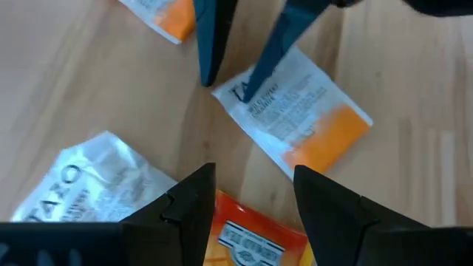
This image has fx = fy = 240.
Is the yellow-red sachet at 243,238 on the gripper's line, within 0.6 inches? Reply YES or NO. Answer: NO
